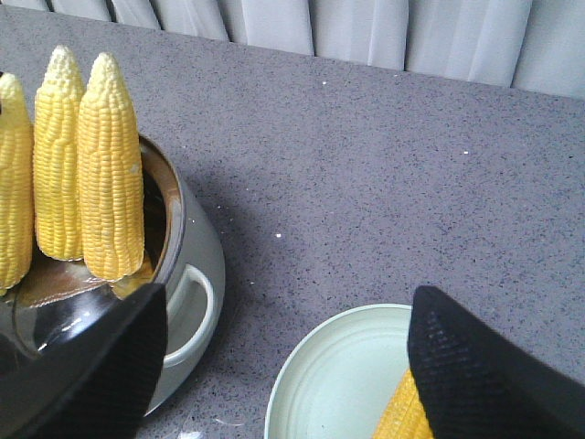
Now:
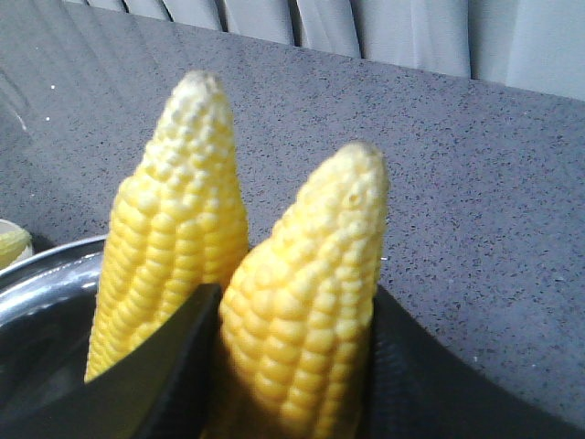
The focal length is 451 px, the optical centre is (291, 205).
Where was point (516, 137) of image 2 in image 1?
[247, 72]
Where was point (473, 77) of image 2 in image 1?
[225, 37]
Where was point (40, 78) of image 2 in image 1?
out of view
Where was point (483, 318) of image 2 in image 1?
[228, 163]
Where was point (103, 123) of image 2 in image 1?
out of view
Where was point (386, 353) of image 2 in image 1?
on the gripper
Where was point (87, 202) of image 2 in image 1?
out of view
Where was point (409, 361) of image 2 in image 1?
on the gripper
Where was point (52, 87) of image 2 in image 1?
out of view
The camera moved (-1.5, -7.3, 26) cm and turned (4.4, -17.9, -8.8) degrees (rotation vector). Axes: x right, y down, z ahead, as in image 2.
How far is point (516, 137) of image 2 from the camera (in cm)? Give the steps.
In image 1: (247, 72)
Lens distortion: small
With the camera's turn undone = (247, 72) rotated by (-4.4, 17.9, 8.8) degrees = (407, 112)
Shift in x = 407 − 516 = -109 px
Pixels from centre = 407 − 291 = 116 px
Depth = (focal length × move right − pixels from centre × move ahead) ÷ shift = (451 × (-1.5) − 116 × 26) ÷ (-109) = (-676.5 − 3016) ÷ (-109) = -3692.5 ÷ (-109) = 33.9 cm
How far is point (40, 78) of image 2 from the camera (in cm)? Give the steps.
In image 1: out of view, so can't triangulate
Depth ≈ 65.8 cm
